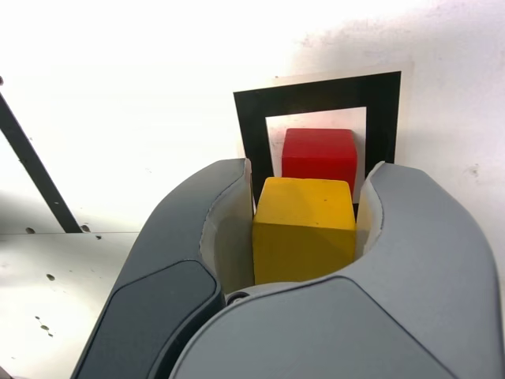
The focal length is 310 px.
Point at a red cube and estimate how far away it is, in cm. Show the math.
Pixel: (314, 153)
Endpoints: (282, 152), (356, 162)
Apparent span = √((356 − 282)² + (162 − 152)²) = 75 px
Physical span ≈ 4.0 cm
Depth = focal length × physical span ÷ apparent span = 310 × 4.0 ÷ 75 = 16.5 cm
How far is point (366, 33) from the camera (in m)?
0.163
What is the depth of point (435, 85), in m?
0.171
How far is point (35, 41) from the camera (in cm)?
19.6
